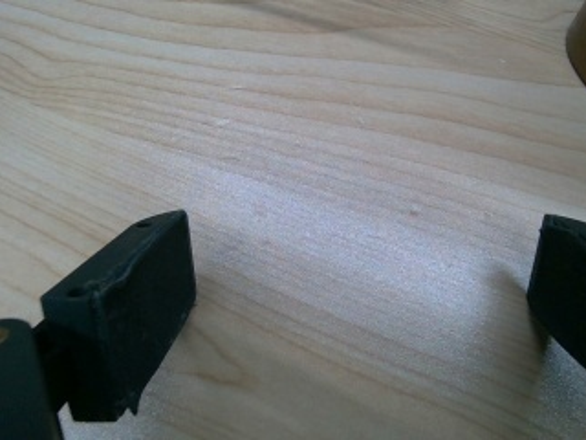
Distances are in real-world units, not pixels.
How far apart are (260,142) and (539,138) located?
8.5 cm

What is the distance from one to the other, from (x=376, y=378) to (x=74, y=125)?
4.59 inches

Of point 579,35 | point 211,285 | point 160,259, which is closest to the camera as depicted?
point 160,259

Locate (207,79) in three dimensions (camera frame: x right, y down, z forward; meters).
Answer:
(-0.028, -0.047, 0.135)

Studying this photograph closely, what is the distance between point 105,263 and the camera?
6.9cm

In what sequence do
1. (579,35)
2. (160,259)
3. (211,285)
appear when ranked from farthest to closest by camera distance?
1. (579,35)
2. (211,285)
3. (160,259)

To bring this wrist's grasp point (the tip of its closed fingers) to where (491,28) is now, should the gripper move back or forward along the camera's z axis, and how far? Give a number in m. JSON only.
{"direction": "forward", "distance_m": 0.027}

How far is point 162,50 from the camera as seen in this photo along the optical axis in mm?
143

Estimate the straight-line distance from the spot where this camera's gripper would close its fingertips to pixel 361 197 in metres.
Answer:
0.013

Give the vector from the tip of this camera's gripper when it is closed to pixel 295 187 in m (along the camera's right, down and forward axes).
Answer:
(-0.018, -0.016, 0.003)

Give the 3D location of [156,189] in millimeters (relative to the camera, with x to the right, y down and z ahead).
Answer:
(-39, -9, 118)

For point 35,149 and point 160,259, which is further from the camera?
point 35,149

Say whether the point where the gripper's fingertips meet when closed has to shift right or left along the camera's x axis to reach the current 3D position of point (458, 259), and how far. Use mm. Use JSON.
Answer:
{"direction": "right", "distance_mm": 25}

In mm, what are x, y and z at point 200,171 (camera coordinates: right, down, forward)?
(-27, -14, 119)

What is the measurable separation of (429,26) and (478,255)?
0.292 ft

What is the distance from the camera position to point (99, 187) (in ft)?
0.391

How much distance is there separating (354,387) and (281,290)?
0.029 meters

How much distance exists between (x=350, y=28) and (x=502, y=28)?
5.5 centimetres

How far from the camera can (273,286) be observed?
0.102 meters

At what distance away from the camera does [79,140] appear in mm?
128

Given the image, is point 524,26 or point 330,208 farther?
point 524,26

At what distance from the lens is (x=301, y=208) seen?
0.111 meters

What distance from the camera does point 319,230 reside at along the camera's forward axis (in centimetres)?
10.8

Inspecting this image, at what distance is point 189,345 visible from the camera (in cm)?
9.7

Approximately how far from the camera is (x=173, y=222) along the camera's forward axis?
0.269 ft

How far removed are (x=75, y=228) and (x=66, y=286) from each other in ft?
0.186
